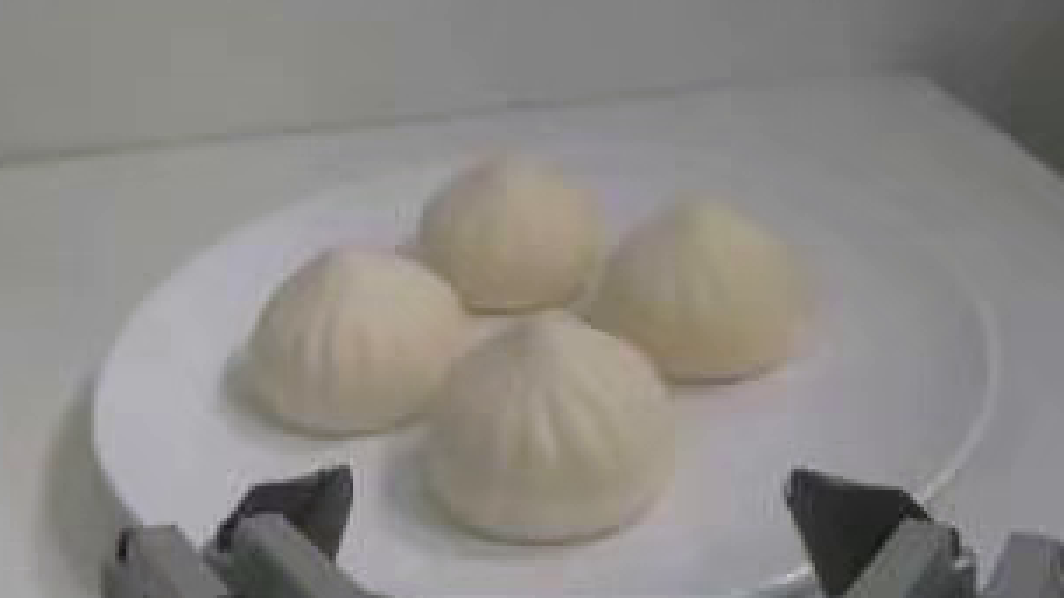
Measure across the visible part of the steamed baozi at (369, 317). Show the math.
Physical span: about 6.7 cm
Opposite edges: (302, 424), (407, 259)
Span in the image = sqrt((407 - 302)^2 + (424 - 259)^2) = 196 px
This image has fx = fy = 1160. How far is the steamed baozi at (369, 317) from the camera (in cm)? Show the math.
Depth = focal length * physical span / span in the image = 1160 * 6.7 / 196 = 39.7 cm
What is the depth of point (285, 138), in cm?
68.9
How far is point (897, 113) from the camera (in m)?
0.680
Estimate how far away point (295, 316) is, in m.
0.398
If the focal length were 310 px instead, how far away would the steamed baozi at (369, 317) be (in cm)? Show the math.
Depth = focal length * physical span / span in the image = 310 * 6.7 / 196 = 10.6 cm
